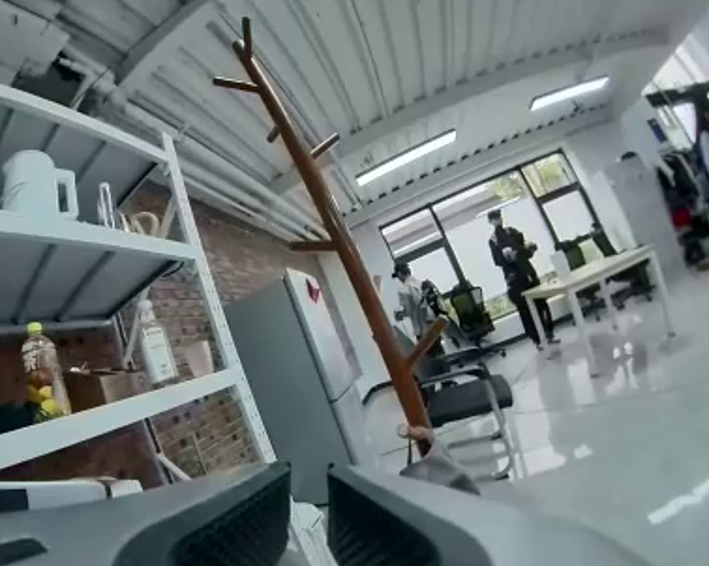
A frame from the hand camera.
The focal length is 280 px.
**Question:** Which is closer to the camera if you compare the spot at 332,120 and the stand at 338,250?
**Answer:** The stand at 338,250

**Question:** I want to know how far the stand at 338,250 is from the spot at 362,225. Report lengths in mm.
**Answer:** 4427 mm

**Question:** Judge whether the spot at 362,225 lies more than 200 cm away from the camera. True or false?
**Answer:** True

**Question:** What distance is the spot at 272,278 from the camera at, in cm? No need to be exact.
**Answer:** 288 cm

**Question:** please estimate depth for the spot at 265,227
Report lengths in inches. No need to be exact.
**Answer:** 127 in

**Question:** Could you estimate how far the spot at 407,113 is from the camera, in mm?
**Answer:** 2784 mm

